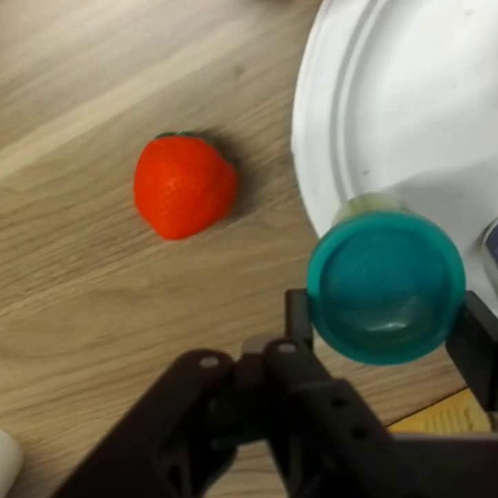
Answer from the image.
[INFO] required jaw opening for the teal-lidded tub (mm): 50
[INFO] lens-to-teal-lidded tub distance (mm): 165
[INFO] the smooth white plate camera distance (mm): 226
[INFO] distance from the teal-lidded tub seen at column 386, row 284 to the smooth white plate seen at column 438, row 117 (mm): 100
